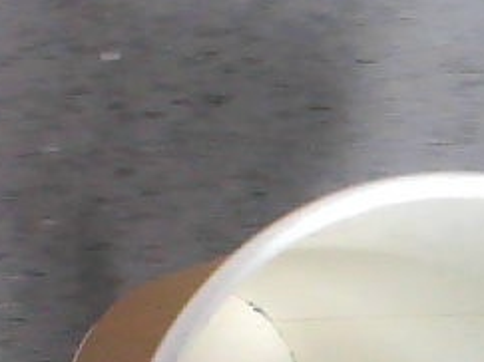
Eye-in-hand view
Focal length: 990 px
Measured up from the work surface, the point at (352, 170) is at 0.0 cm.
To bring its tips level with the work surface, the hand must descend 16.3 cm.
